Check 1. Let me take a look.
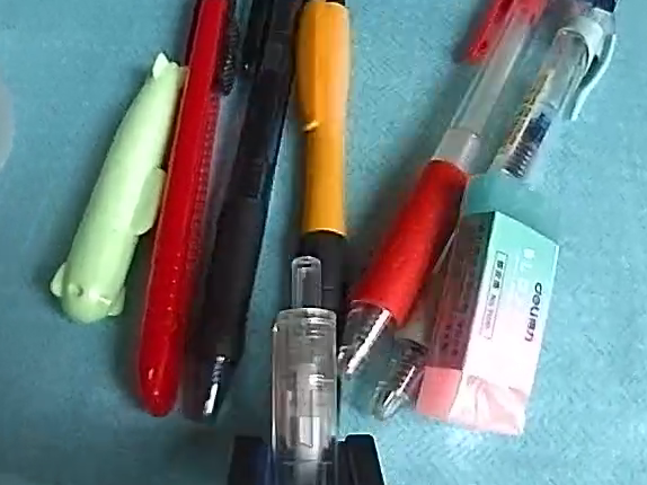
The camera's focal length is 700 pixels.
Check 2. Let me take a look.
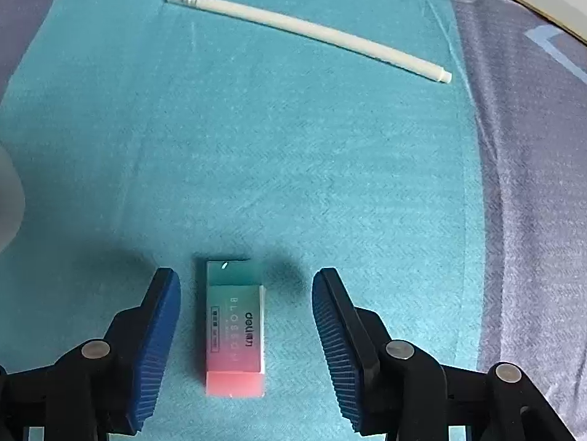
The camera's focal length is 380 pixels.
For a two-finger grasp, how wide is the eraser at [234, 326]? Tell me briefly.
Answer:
About 0.02 m, judging by the image.
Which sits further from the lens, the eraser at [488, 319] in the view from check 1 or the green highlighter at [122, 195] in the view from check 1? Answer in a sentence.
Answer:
The green highlighter lies farther out.
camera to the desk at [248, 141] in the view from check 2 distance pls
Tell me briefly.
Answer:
About 0.16 m.
